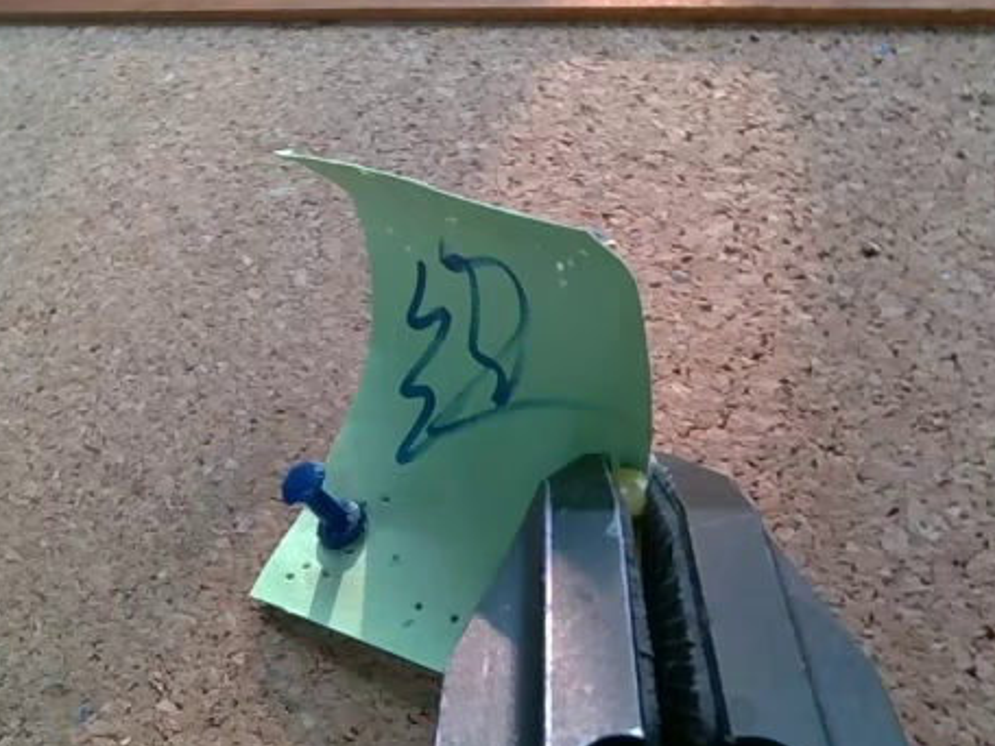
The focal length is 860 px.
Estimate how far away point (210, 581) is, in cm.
12.4
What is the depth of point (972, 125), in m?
0.127
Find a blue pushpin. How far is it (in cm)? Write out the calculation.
Position in the image: (328, 507)
Opposite edges: (290, 468), (356, 541)
Span in the image = sqrt((356 - 290)**2 + (541 - 468)**2) = 98 px
True span ~ 1.4 cm
Distance = focal length * true span / span in the image = 860 * 1.4 / 98 = 12.3 cm
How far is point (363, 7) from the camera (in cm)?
18.1
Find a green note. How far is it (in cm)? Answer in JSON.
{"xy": [468, 424], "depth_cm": 11.4}
